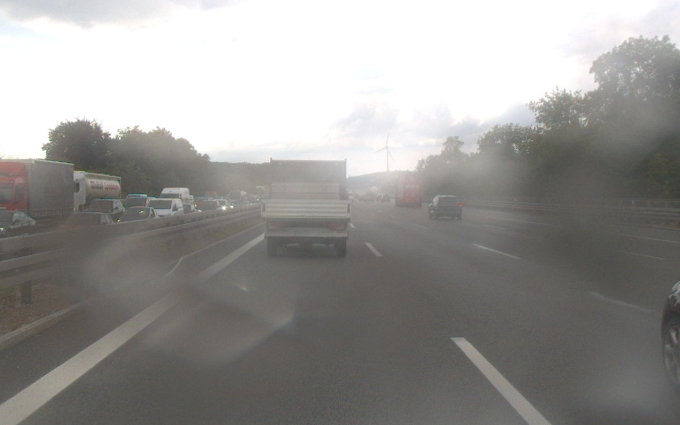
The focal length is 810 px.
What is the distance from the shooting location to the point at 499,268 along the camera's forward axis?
56.5 ft

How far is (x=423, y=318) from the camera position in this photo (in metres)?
10.1

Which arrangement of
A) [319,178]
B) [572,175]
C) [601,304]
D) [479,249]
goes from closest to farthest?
1. [601,304]
2. [319,178]
3. [479,249]
4. [572,175]

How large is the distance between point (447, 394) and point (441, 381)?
370 millimetres

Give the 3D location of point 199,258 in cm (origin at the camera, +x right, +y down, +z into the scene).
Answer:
(-327, 102, 1894)

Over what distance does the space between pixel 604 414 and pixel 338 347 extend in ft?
9.87

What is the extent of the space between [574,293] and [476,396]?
692 cm

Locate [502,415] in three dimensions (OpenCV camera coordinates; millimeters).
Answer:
(1122, 1338, 5655)

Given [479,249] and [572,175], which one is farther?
[572,175]

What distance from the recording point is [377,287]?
539 inches

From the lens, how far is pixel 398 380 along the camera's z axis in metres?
6.79

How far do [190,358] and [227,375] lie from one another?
838mm

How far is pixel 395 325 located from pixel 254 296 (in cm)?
321

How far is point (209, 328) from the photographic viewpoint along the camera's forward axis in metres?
9.22

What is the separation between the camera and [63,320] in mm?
9589

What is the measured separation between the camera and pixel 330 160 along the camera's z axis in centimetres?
1999

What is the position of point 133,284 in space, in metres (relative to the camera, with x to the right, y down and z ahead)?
(-3.32, 1.10, 13.06)

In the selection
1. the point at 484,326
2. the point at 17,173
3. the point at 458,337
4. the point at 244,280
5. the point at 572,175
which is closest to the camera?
the point at 458,337

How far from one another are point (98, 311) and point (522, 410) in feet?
21.1

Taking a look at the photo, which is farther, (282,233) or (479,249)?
(479,249)

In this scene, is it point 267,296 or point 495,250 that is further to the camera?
point 495,250

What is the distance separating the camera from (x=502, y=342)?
839 cm

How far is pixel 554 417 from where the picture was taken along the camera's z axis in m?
5.68
